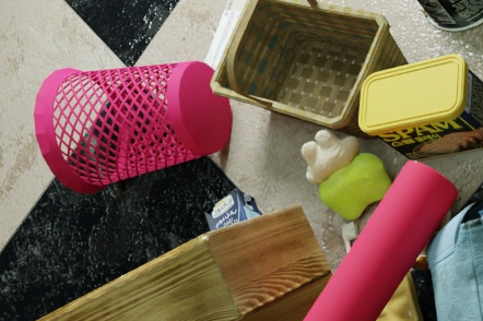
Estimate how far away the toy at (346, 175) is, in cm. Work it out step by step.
Opposite edges: (317, 132), (377, 201)
Actual size ≈ 11.2 cm
Size in the image = √((377 - 317)² + (201 - 132)²) = 91 px
Focal length ≈ 1000 px
Depth = focal length × actual size / size in the image = 1000 × 11.2 / 91 = 123.1 cm
